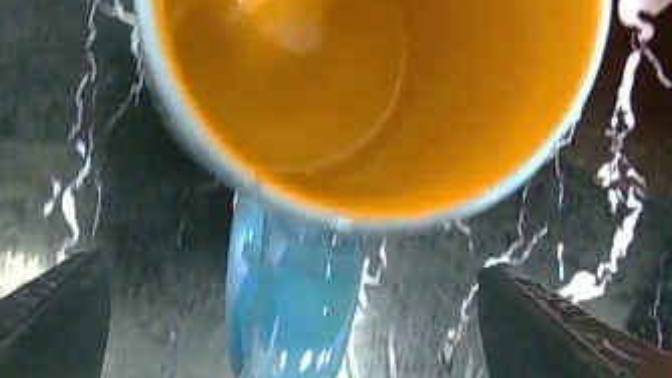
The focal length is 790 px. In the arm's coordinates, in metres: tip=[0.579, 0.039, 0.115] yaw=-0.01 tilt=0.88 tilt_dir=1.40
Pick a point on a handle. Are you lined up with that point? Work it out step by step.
Handle: pixel (294, 272)
Going straight down, the gripper lands at: (298, 279)
Gap right in the image: about -0.002 m
Gap up in the image: about 0.002 m
Image right, in the arm's axes = (cos(yaw), sin(yaw)) = (cos(-0.01), sin(-0.01)) = (1.000, -0.010)
Image up, in the arm's axes = (-sin(yaw), cos(yaw)) = (0.010, 1.000)
Move = gap right * image right + gap up * image up = -0.002 * (1.000, -0.010) + 0.002 * (0.010, 1.000) = (-0.002, 0.002) m
Goal = tip + move = (0.579, 0.039) + (-0.002, 0.002) = (0.577, 0.041) m
Distance to move = sqrt((-0.002)^2 + 0.002^2) = 0.003 m
Lined up (within 0.02 m)? 0.003 < 0.02, so yes
